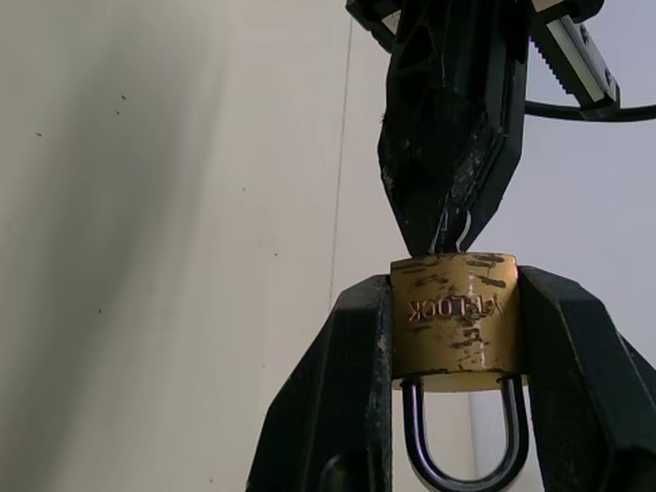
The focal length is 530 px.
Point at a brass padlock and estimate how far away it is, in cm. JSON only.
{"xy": [455, 299], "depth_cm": 9.0}
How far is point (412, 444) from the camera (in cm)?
9.2
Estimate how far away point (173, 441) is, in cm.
20.1
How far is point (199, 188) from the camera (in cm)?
24.8
